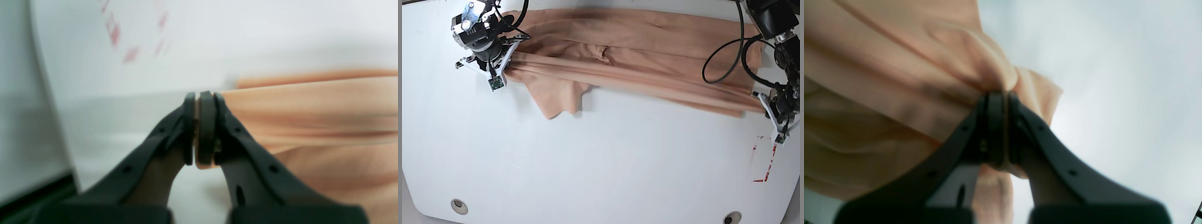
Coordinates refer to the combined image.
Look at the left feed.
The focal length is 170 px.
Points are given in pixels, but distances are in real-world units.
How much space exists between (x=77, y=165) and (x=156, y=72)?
0.730 ft

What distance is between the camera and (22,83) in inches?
13.18

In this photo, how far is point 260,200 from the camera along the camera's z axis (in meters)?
0.060

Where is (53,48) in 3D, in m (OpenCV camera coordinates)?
(-0.246, -0.107, 0.274)

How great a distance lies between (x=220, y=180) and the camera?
223 millimetres

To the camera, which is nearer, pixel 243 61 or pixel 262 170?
pixel 262 170

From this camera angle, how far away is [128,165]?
0.064 metres

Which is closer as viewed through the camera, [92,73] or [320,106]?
[320,106]

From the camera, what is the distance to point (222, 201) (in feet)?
0.743

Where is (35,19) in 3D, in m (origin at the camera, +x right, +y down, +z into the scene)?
(-0.282, -0.159, 0.279)

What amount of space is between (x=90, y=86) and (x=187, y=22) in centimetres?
17.9

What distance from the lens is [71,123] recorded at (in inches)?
11.19

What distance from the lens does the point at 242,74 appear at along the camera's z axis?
0.197m

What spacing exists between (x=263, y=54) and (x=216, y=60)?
5.3cm

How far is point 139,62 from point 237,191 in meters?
0.212

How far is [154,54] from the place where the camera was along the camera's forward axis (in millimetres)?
225

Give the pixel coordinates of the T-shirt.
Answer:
(311,118)

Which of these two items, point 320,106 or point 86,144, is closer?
point 320,106
